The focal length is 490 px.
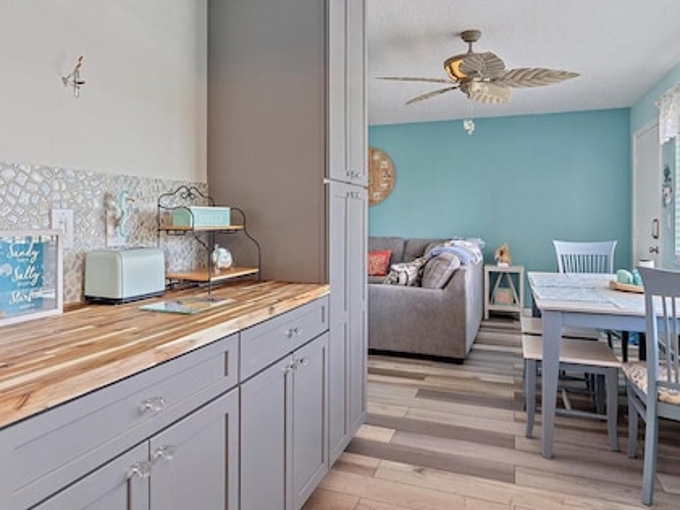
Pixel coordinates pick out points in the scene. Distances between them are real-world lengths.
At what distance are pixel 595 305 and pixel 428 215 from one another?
396 cm

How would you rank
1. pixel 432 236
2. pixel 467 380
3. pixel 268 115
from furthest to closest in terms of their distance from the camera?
pixel 432 236 → pixel 467 380 → pixel 268 115

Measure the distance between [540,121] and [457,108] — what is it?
114 cm

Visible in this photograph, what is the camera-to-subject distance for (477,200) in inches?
243

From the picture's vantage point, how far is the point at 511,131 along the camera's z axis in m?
5.97

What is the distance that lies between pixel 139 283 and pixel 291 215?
2.40 ft

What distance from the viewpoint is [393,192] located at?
6.46 metres

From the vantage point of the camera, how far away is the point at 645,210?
517 cm

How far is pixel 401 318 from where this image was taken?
160 inches

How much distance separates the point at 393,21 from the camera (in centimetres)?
304

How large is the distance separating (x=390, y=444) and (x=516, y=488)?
2.00 ft

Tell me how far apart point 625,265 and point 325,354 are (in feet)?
16.3

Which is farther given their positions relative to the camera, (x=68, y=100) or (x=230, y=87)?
(x=230, y=87)

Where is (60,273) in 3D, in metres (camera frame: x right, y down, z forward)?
(-0.83, 0.05, 1.40)

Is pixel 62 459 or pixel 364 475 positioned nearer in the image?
pixel 62 459

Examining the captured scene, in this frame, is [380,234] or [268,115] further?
[380,234]

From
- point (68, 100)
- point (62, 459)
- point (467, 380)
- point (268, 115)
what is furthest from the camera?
point (467, 380)

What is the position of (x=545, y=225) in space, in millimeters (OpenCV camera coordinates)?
(2430, -376, 5972)

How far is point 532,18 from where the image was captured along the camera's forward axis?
3.01 m

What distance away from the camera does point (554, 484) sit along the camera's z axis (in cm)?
227

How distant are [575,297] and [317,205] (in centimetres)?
153

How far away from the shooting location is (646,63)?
13.0 feet

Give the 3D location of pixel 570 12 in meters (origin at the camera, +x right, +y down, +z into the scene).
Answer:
(1.38, -1.47, 2.93)
